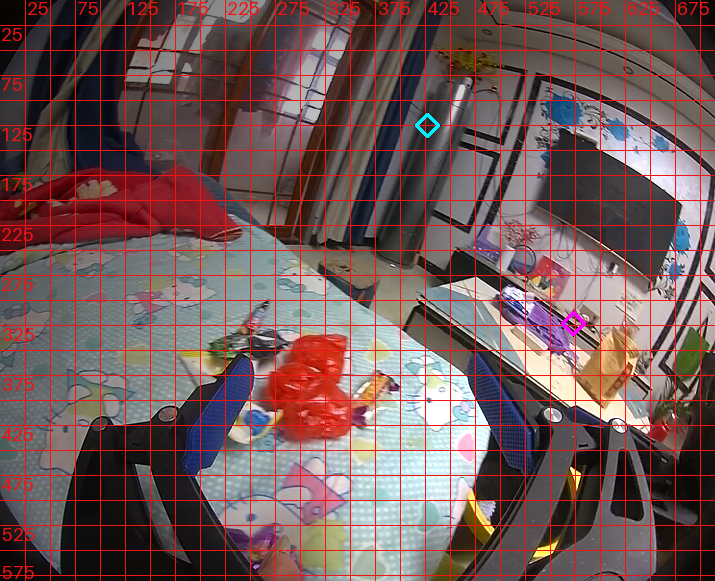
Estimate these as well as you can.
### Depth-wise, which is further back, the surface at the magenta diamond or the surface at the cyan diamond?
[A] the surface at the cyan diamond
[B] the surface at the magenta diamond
[A] the surface at the cyan diamond

